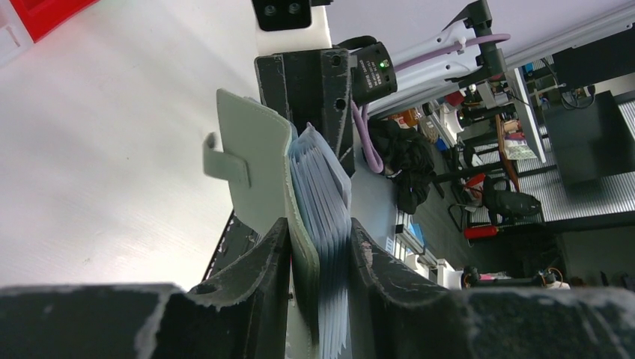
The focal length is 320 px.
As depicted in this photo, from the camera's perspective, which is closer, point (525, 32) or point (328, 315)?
point (328, 315)

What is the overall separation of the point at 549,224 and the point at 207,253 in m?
4.495

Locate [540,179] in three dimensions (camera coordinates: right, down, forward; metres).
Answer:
(2.771, -0.007, 4.092)

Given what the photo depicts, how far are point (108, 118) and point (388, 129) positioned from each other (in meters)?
0.695

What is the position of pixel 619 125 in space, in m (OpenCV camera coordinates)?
(3.405, -0.634, 3.679)

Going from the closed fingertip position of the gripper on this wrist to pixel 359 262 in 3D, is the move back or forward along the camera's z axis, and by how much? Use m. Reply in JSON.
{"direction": "back", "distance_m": 0.057}

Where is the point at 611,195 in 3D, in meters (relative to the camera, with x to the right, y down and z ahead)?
(3.205, 0.168, 3.559)

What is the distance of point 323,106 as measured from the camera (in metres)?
0.241

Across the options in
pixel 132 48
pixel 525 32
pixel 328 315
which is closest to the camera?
pixel 328 315

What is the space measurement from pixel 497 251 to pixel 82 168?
499.0 centimetres

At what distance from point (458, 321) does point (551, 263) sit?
495.6 centimetres

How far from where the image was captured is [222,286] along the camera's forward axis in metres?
0.072

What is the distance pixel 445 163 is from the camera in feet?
14.394

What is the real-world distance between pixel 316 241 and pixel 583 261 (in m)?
4.796

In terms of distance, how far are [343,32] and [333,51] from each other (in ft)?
2.126

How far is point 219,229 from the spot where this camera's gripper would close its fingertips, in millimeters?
400

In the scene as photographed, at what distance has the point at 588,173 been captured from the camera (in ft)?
12.192

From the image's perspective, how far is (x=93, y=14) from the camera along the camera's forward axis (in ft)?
1.431

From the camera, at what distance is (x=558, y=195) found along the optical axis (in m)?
3.906

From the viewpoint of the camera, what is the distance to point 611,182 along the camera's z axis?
3589 mm

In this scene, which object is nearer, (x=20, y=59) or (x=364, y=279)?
(x=364, y=279)

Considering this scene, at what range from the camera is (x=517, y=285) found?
3.026 ft

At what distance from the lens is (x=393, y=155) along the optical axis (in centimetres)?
93.8

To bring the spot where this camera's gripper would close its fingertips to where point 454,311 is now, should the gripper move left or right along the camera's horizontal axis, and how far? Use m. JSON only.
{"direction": "right", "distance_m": 0.016}

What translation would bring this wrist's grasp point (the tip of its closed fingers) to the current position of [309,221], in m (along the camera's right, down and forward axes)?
(-0.003, -0.004, -0.031)

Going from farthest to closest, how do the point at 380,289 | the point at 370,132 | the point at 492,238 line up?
the point at 492,238 → the point at 370,132 → the point at 380,289

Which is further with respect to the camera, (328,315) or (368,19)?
(368,19)
